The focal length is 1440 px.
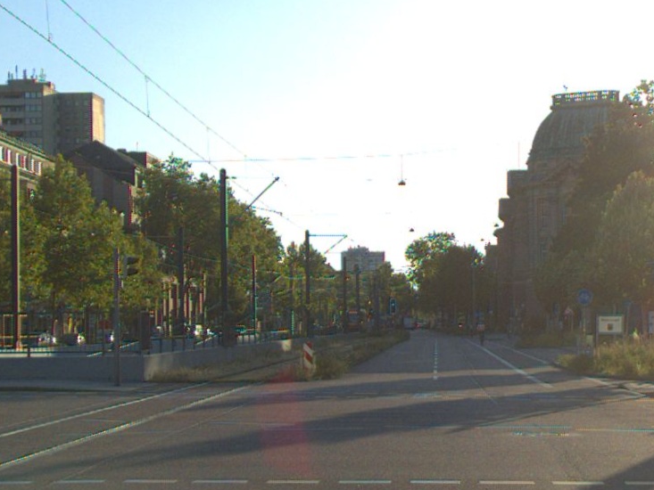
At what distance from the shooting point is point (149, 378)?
39905 mm

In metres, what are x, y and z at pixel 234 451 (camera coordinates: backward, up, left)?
(-17.71, -2.40, 1.12)

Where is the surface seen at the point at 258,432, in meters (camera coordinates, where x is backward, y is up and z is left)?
(-20.86, -2.57, 0.98)

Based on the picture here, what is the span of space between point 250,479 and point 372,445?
4.05 meters

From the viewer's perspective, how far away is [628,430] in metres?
20.7

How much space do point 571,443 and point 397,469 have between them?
3951mm

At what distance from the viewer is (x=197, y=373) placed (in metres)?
42.3

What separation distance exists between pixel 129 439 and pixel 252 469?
4.90 m

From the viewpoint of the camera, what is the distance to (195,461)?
16.5 metres

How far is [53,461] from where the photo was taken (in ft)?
56.0

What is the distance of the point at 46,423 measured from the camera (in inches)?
953

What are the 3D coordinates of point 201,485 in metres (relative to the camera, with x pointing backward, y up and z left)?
(-14.04, -2.22, 1.20)

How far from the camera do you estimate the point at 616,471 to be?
1483 cm

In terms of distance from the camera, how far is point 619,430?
2052 centimetres

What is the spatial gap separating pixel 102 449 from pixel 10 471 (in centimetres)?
259

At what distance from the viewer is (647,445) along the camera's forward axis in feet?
59.7
